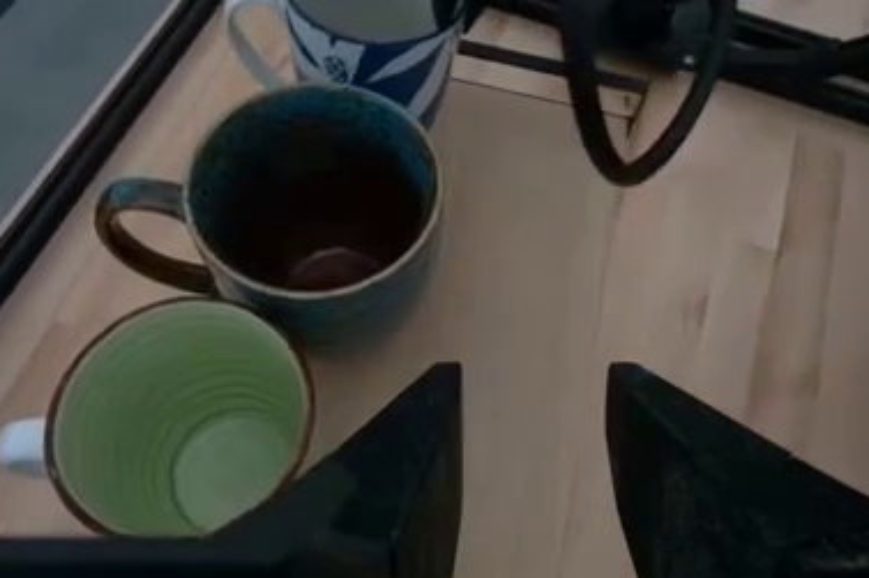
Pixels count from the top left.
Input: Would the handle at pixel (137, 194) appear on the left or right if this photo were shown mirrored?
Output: Right.
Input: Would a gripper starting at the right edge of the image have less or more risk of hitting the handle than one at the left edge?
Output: Less.
